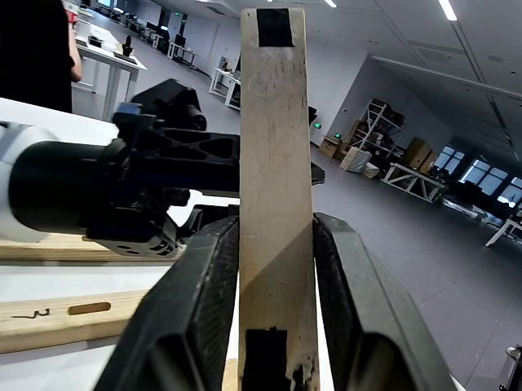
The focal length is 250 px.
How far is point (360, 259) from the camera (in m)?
0.066
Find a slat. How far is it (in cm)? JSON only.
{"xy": [276, 122], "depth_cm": 10.7}
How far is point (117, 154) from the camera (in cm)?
13.0
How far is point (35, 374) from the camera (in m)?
0.184
